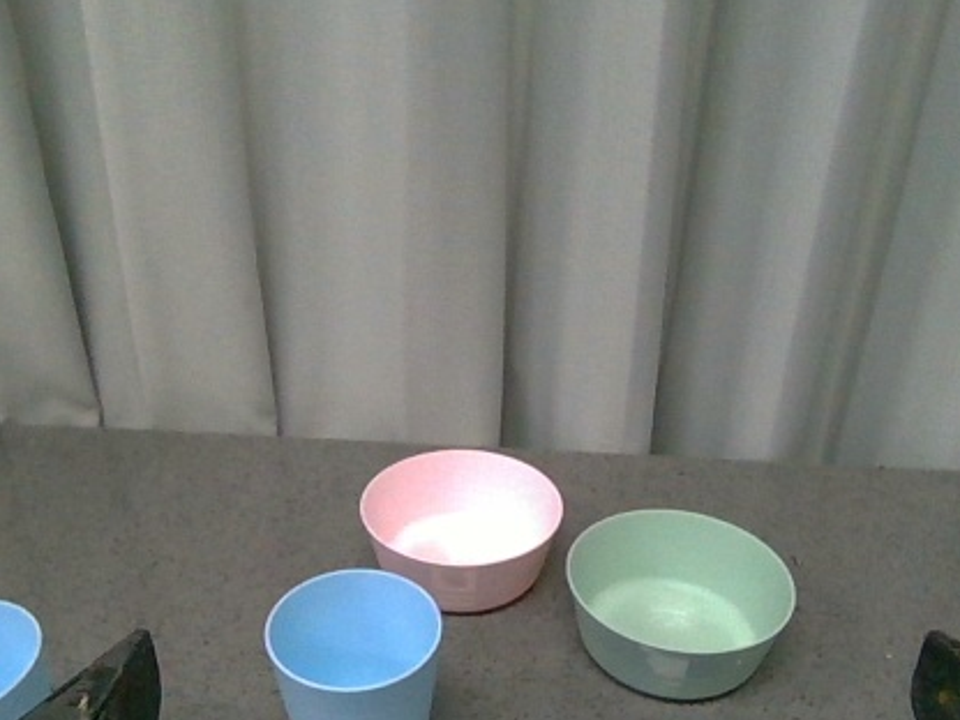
**So is the cup near (356,633) left of the fingers, or right of them?
A: left
B: right**
A

**find the forward offset of the cup near (356,633) from the fingertips along the gripper's pointing direction
A: 37 in
B: 6 in
C: 20 in
D: 11 in**
D

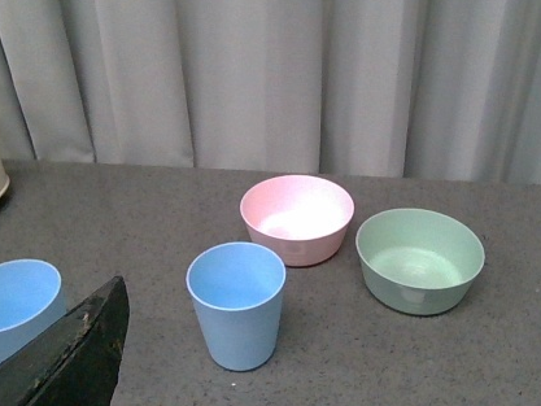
**So is the cup near (236,279) left of the fingers, or right of them?
A: right
B: left**
B

**find the forward offset of the cup near (236,279) from the fingertips along the gripper's pointing direction
A: 11 in
B: 4 in
C: 7 in**
A

